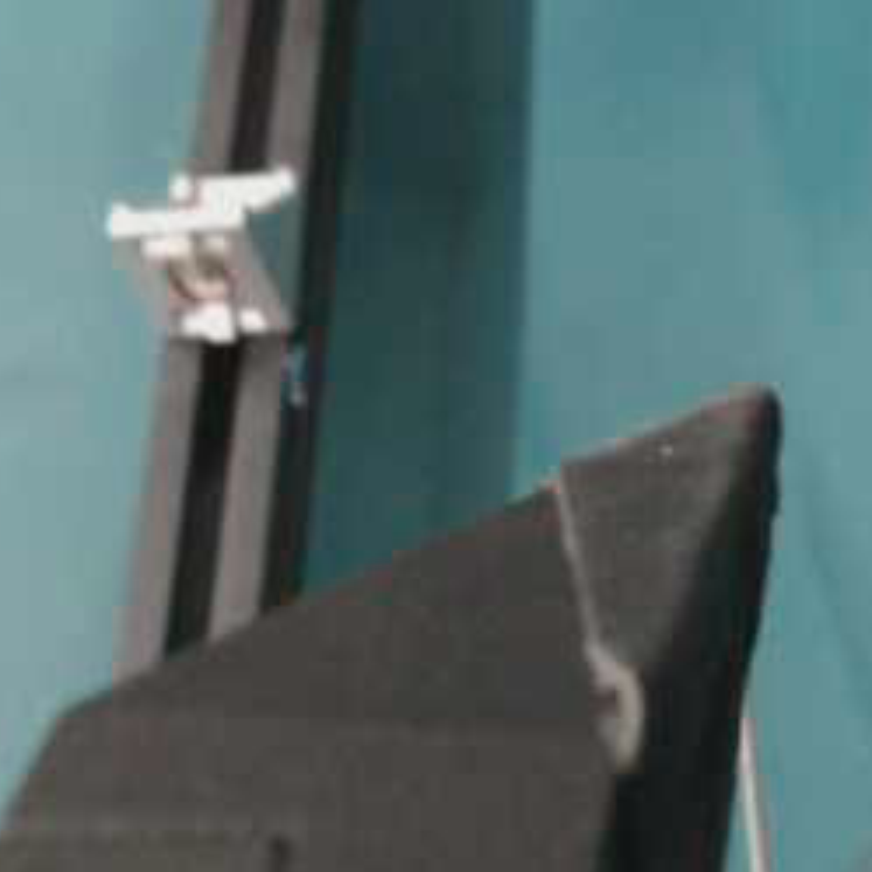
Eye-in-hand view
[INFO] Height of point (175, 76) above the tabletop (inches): 0.0
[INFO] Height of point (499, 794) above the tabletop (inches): 9.7
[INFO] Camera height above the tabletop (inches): 12.2
